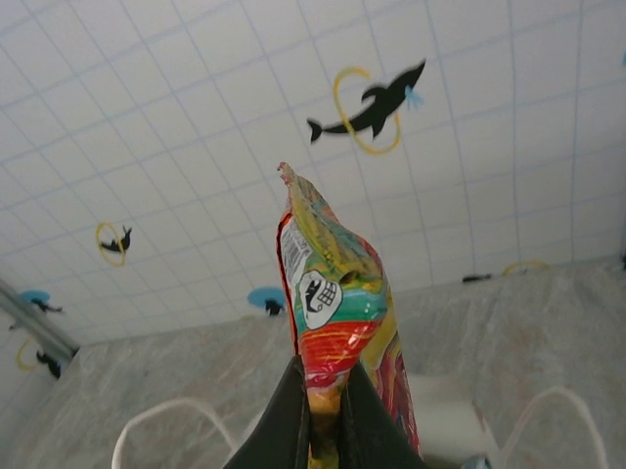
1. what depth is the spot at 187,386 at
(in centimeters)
About 70.1 centimeters.
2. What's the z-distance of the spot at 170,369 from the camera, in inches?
About 29.6 inches.
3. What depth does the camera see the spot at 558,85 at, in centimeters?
About 47.0 centimeters.
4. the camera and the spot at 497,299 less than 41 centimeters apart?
No.
